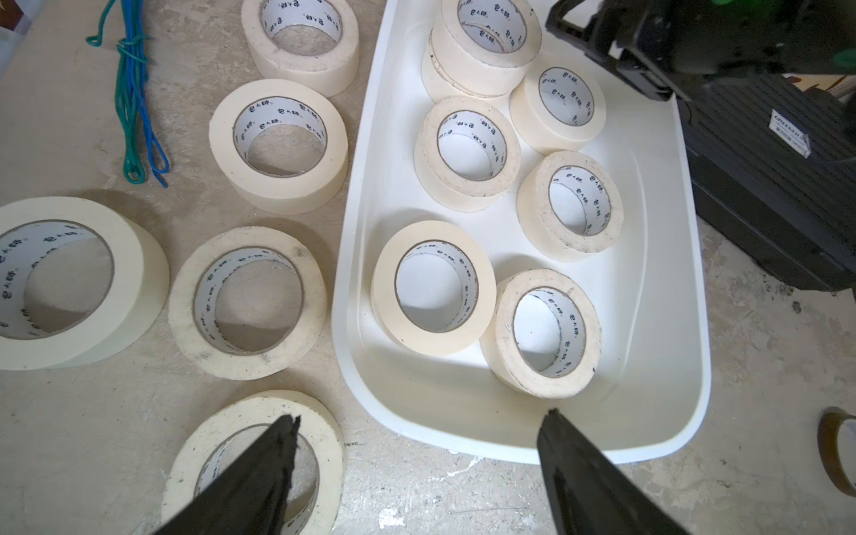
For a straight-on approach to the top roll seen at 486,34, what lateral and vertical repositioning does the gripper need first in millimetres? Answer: 75 millimetres to the right; 155 millimetres up.
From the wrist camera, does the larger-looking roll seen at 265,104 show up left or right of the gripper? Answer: Left.
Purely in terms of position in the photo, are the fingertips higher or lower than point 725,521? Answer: Higher.
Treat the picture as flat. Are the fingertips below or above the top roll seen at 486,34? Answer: Below.
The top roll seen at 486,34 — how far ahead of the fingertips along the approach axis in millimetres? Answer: 382 millimetres.
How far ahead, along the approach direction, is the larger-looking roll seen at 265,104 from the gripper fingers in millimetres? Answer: 255 millimetres.
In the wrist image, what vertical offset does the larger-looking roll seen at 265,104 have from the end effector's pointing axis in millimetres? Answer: 85 millimetres up.
